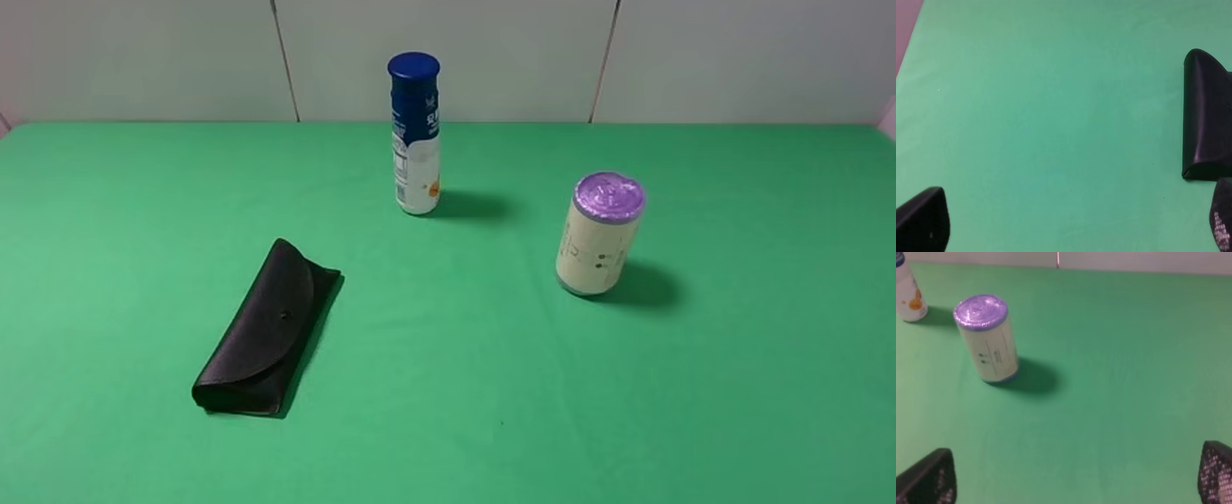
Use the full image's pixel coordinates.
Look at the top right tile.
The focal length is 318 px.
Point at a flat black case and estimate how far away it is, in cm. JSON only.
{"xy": [1206, 121], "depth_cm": 34.9}
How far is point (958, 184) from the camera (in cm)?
35.7
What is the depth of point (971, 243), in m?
0.322
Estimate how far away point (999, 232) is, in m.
0.328
